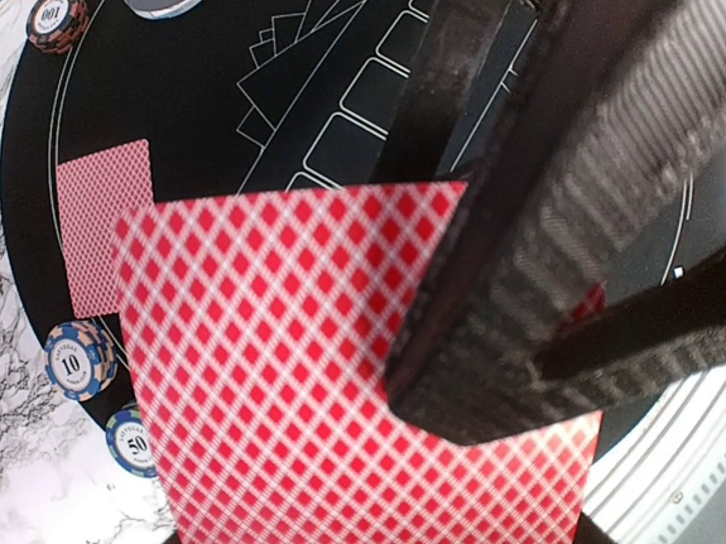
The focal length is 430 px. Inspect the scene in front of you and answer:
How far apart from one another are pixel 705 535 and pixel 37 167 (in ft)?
1.896

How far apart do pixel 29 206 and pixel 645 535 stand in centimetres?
48.4

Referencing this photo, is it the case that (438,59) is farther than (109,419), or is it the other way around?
(109,419)

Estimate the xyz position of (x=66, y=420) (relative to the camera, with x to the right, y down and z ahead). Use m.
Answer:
(-0.184, 0.092, 0.209)

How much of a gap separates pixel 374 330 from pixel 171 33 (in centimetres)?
23.1

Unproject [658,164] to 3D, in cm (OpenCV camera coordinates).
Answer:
(2.1, -0.8, 2.5)

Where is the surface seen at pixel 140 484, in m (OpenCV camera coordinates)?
(-0.136, 0.128, 0.214)

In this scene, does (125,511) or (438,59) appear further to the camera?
(125,511)

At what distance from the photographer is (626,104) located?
0.024 meters

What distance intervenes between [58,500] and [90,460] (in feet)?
0.181

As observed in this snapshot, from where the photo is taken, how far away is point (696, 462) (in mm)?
234

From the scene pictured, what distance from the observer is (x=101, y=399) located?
0.207m

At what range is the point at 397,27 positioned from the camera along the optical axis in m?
0.201

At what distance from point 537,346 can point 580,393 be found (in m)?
0.011

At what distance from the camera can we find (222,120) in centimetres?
20.1

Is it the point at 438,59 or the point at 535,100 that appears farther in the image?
the point at 438,59

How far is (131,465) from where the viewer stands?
0.190 meters

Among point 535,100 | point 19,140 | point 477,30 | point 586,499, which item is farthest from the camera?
point 586,499

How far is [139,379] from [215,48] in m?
0.207

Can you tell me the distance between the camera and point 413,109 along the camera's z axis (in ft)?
0.250

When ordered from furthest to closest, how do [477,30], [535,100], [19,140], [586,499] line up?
[586,499] → [19,140] → [477,30] → [535,100]

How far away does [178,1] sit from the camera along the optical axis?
187mm

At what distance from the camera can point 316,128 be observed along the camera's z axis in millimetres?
203
